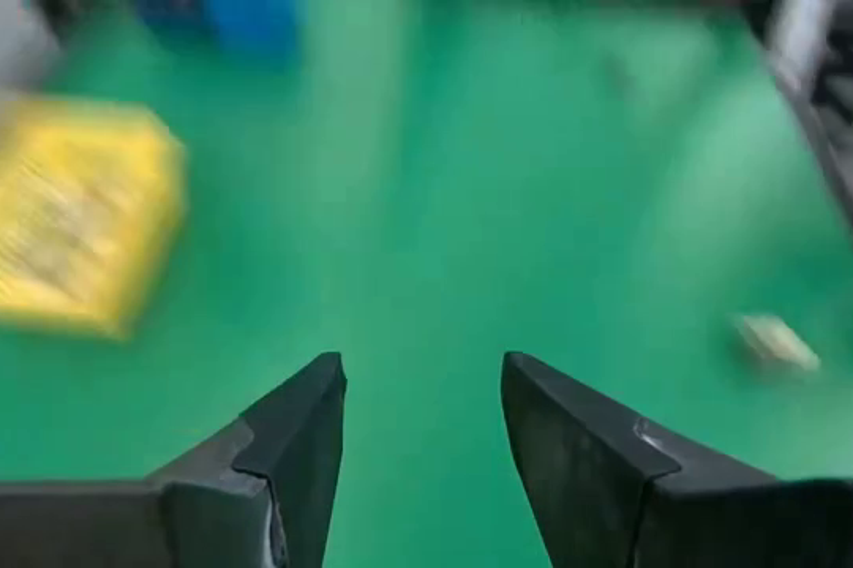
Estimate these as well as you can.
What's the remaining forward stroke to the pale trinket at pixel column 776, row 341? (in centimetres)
About 21.1 centimetres
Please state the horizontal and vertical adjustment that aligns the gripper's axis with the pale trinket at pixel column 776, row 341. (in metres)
0.257 metres to the right, 0.094 metres down
